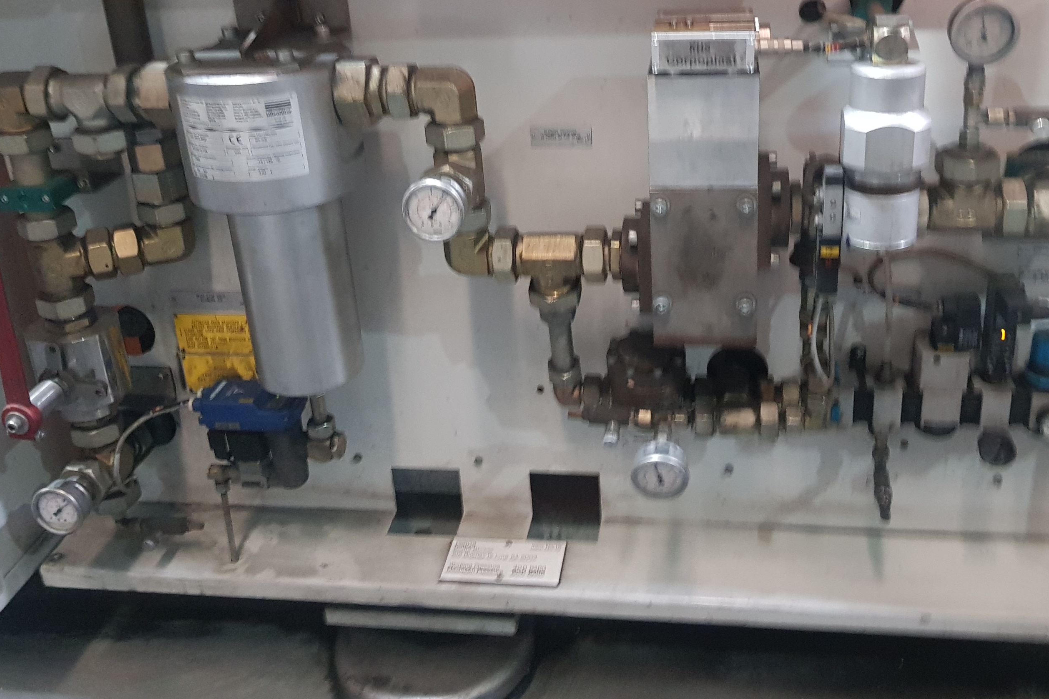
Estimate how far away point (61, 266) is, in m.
1.214
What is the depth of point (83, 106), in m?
1.036
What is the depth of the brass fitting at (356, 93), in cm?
112.1
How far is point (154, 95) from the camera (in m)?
1.190
